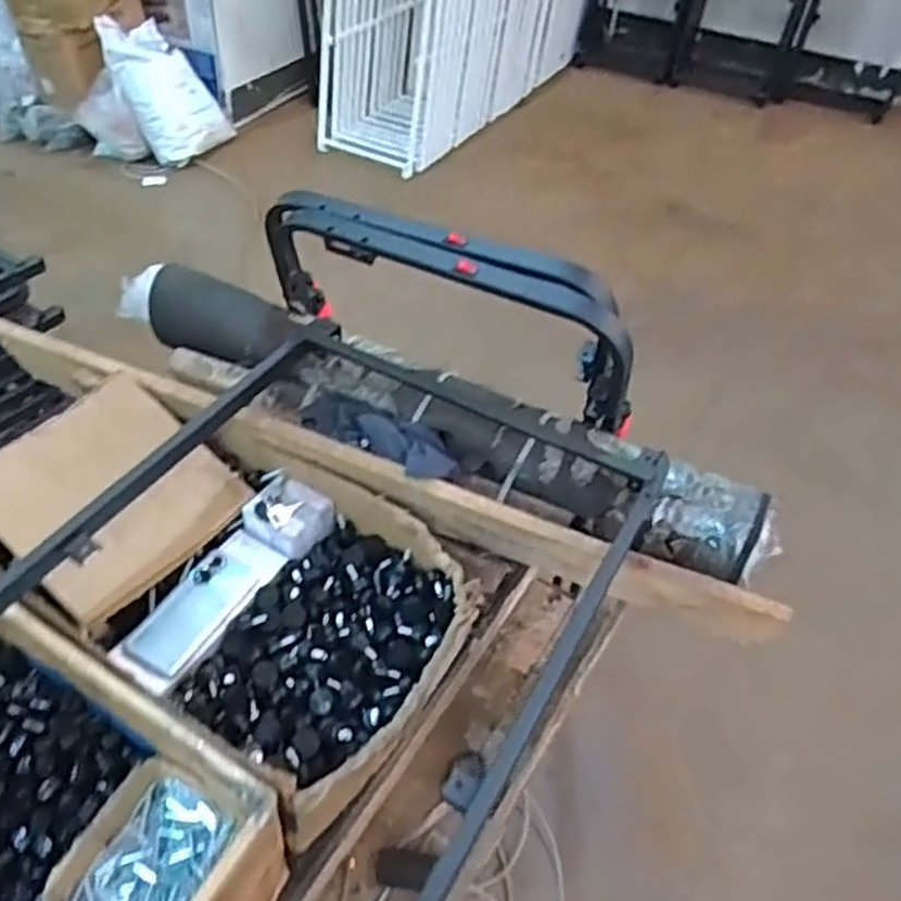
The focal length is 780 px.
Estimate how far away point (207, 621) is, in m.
0.893
